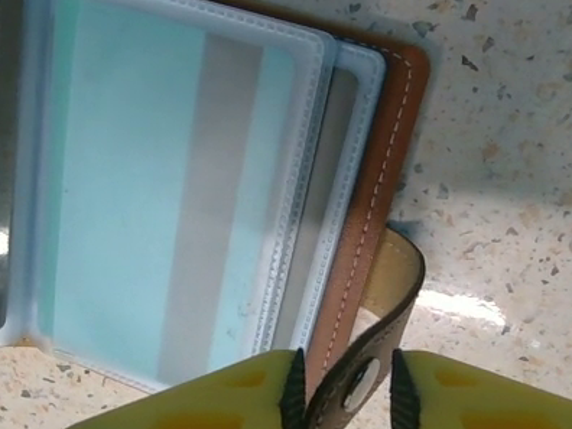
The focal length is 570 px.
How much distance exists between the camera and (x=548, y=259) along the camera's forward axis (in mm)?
123

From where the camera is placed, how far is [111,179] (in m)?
0.126

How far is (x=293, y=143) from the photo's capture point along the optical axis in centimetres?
11.6

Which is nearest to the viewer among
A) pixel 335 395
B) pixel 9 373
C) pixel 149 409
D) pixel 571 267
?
pixel 149 409

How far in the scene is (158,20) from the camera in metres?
0.111

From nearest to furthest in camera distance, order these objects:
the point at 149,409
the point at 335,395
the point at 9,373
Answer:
1. the point at 149,409
2. the point at 335,395
3. the point at 9,373

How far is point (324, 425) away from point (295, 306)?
3.4cm

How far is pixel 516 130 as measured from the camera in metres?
0.115

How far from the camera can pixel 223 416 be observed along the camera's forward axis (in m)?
0.073

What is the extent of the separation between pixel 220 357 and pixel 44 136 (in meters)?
0.064

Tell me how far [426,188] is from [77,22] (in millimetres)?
81

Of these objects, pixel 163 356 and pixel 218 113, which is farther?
pixel 163 356

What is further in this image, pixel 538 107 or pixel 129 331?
pixel 129 331

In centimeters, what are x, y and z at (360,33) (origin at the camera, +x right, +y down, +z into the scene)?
(1.6, -3.8, 11.5)

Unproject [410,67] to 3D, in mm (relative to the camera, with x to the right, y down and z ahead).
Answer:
(26, -31, 114)

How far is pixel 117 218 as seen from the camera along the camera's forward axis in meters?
0.130

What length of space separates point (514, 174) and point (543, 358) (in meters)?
0.047

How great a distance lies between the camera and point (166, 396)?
7.6 centimetres

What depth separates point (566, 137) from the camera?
0.113 m

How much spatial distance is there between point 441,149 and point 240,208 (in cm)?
4.5

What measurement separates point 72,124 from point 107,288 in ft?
0.129

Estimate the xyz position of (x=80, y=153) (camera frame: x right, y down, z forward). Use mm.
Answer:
(-44, -13, 126)

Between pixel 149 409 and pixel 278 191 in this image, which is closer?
pixel 149 409
